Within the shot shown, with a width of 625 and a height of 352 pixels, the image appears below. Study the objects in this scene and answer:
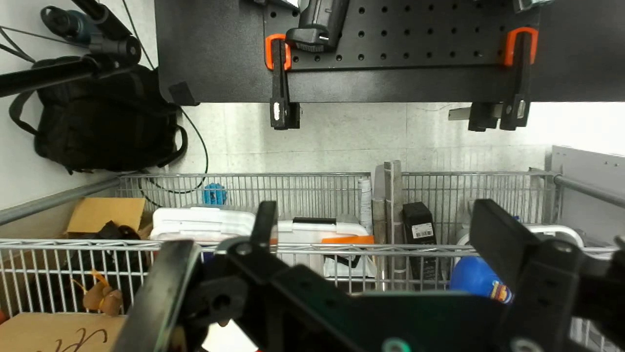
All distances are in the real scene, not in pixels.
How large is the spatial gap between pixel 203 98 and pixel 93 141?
0.636 metres

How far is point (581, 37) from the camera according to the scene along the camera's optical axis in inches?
15.37

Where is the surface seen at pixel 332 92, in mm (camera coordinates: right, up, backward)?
(26, 101, -437)

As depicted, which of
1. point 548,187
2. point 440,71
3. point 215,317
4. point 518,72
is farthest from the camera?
point 548,187

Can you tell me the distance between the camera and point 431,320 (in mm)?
87

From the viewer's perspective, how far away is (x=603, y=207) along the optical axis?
85.2cm

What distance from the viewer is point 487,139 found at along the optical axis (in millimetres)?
1163

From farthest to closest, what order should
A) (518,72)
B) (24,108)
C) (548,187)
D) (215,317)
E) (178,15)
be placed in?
(548,187), (24,108), (178,15), (518,72), (215,317)

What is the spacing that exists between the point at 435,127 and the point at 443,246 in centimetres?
74.7

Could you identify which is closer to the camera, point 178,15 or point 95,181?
point 178,15

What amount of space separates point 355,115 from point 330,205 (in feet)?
1.016

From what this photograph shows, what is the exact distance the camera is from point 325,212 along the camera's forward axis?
3.872 ft

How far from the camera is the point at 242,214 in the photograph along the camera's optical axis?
0.995 metres

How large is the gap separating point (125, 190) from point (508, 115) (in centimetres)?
120.7

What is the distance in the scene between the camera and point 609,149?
2.827 ft

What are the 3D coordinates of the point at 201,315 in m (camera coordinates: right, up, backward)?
(-0.034, -0.044, -0.112)

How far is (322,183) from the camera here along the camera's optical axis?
115.8cm

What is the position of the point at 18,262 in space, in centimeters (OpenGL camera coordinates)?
(-49.4, -14.7, -60.5)

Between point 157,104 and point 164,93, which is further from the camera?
point 157,104

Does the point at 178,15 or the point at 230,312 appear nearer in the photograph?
the point at 230,312

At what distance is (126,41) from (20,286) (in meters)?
0.493

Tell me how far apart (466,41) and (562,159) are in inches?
33.23

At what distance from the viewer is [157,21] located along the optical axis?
17.89 inches
